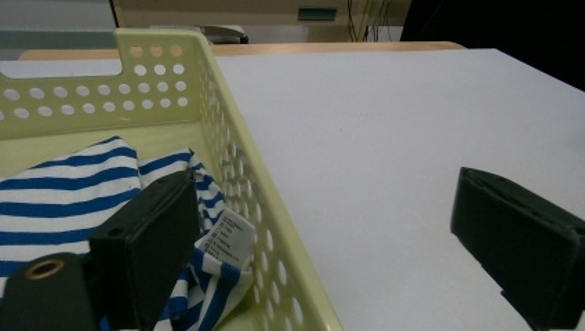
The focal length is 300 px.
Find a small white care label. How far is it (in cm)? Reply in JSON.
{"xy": [226, 239], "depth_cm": 14.8}
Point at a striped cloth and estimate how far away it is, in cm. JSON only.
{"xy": [76, 192], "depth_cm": 18.1}
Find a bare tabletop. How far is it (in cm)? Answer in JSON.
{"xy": [385, 124], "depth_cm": 33.4}
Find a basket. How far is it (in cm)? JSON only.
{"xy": [228, 138], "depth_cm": 17.7}
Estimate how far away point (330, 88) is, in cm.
38.2
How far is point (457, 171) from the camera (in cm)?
28.6
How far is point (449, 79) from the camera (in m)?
0.46
